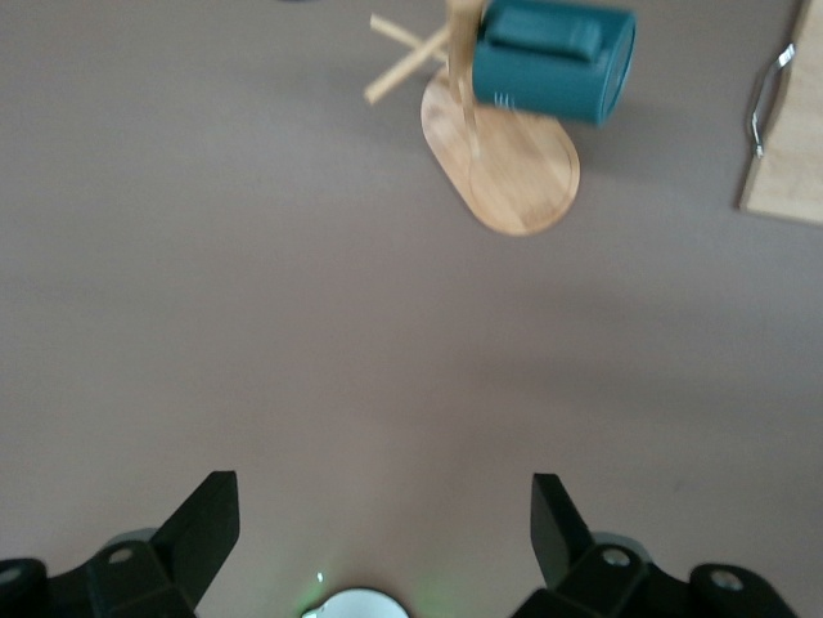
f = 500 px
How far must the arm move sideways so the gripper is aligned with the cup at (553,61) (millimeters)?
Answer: right 108 millimeters
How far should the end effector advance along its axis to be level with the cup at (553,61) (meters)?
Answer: 0.208 meters
